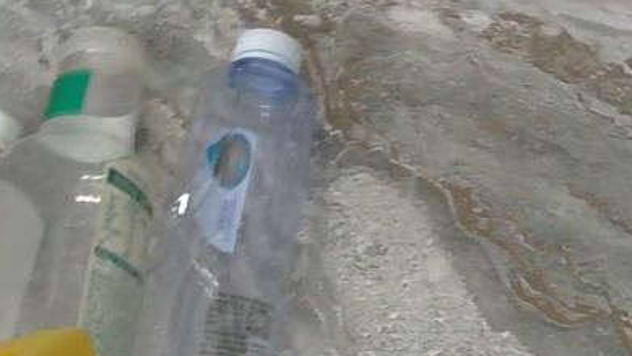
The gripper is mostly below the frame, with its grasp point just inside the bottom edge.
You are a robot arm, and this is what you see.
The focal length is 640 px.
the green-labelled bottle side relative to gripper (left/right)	left
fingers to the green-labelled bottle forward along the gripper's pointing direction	0.13 meters
